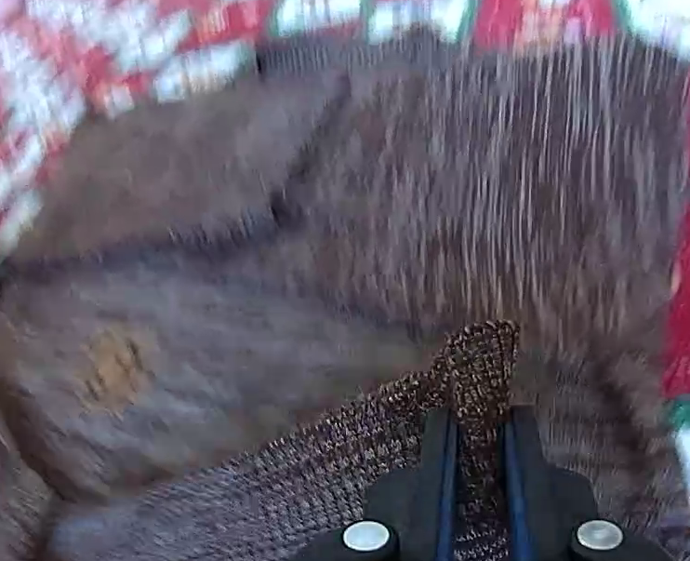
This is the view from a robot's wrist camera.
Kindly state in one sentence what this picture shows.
The picture shows a black two-jawed gripper grasping the edge of a brown knitted fabric that lies on a red, white and green patterned surface.
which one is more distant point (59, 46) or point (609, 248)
Point (59, 46)
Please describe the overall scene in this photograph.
A black gripper with two jaws holds a pinched fold of a brown knitted textile. The textile lies spread and folded over a surface patterned in red, white and green. Much of the image is blurred, apparently from motion.
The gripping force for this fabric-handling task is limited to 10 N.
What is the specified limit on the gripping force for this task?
10 N
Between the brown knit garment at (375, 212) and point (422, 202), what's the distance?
2.3 centimetres
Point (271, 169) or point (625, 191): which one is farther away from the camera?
Point (271, 169)
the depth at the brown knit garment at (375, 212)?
26.1 centimetres
